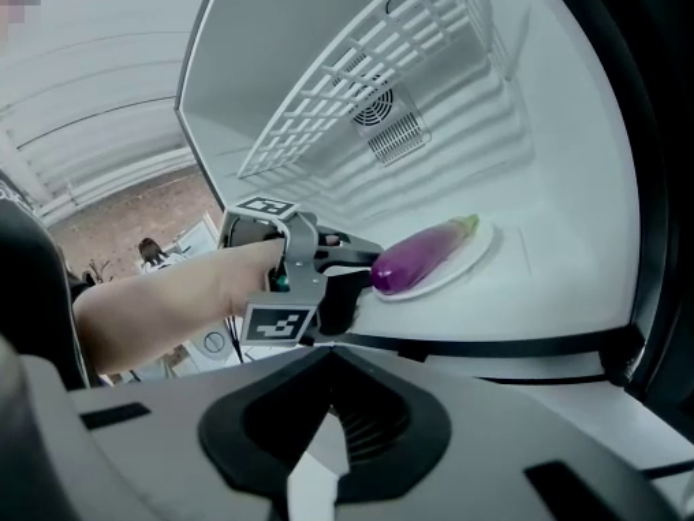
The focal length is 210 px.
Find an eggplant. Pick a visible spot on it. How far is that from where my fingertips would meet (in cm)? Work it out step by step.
Where the fingertips would meet: pixel (323, 348), depth ≈ 10.7 cm
Eggplant: pixel (417, 255), depth ≈ 21.0 cm
Forward = object depth - fingertip depth = 21.0 - 10.7 = 10.3 cm
Right of the fingertips ≈ 9.2 cm
Down from the fingertips ≈ -4.9 cm
Distance = √(forward² + right² + down²) = √(10.3² + 9.2² + (-4.9)²) = 14.7 cm
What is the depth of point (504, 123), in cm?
19.3
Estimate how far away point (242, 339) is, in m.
0.15
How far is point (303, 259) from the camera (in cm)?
18.3
